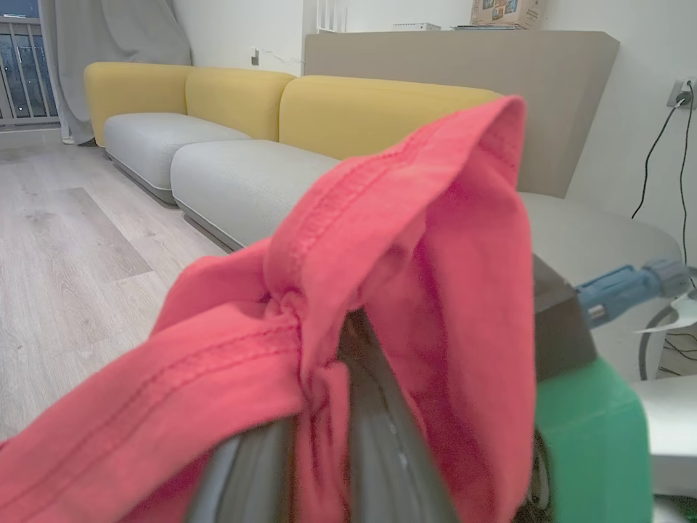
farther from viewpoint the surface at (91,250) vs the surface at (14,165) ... The surface at (14,165).
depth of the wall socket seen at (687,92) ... 3.6 feet.
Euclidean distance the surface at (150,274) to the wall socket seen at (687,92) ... 6.2 feet.
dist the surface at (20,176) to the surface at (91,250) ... 4.3 feet.
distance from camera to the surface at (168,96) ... 8.2 feet.
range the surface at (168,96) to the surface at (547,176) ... 8.3 feet.
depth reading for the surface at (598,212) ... 3.9 feet.
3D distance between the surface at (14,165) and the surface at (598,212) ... 10.9 feet.
